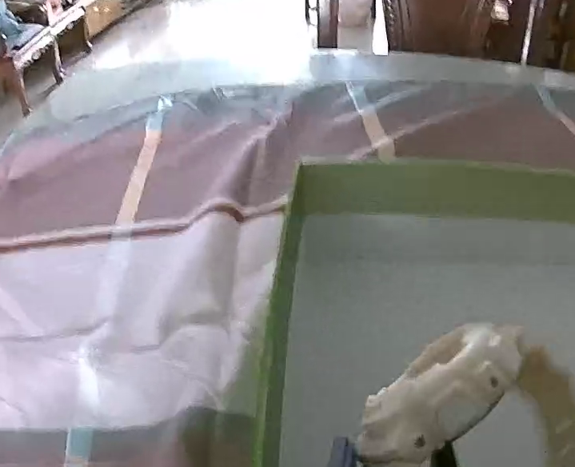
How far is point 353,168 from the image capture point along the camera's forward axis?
0.815ft

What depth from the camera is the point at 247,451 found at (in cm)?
20.4

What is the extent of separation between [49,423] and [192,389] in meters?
0.09

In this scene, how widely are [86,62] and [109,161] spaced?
3.19 m

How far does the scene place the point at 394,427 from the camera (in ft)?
0.33

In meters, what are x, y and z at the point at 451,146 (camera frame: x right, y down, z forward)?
(0.132, -0.075, 0.390)

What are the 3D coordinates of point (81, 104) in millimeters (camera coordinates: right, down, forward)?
(-243, -157, 527)

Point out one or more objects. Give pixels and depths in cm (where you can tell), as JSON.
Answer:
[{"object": "green box", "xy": [274, 332]}, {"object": "tabletop", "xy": [30, 332], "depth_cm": 27.9}, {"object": "white watch", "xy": [474, 372], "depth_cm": 10.2}]

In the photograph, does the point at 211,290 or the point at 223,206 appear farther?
the point at 223,206

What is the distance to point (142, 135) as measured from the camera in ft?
1.46

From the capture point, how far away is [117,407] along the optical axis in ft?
0.76

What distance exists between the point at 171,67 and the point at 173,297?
393 mm

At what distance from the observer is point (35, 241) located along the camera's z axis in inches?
13.68

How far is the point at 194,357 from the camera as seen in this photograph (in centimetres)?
24.6

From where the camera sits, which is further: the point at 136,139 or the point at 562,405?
the point at 136,139

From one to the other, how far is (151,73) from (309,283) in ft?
1.38

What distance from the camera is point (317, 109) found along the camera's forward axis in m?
0.45

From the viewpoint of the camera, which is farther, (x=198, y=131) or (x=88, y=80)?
(x=88, y=80)
